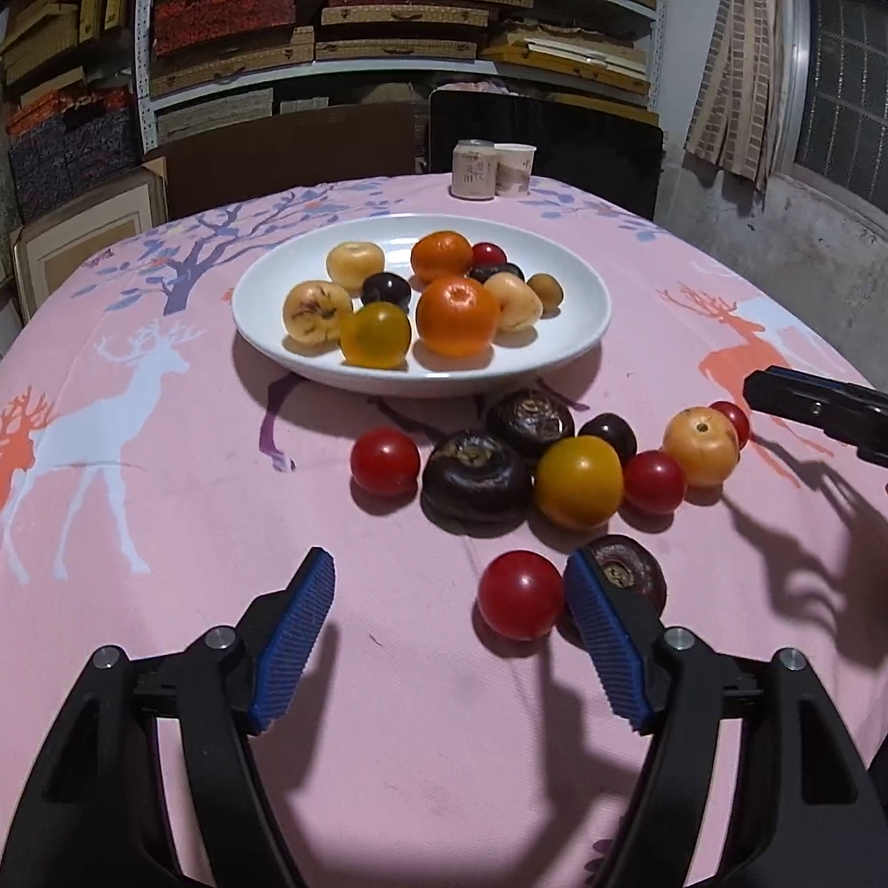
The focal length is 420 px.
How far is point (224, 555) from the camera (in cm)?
15.3
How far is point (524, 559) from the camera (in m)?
0.137
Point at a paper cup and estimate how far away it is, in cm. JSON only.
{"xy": [514, 158], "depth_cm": 51.2}
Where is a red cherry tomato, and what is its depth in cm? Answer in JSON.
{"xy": [521, 593], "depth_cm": 12.8}
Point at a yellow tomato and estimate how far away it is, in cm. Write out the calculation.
Location: (578, 476)
Edge pixels: (579, 436), (579, 529)
Apparent size = 529 − 436 = 93 px
Physical size ≈ 3.7 cm
Distance = focal length × physical size ÷ apparent size = 420 × 3.7 ÷ 93 = 16.7 cm
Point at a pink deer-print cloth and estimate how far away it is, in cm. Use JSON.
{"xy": [179, 473], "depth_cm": 18.0}
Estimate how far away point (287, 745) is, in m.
0.107
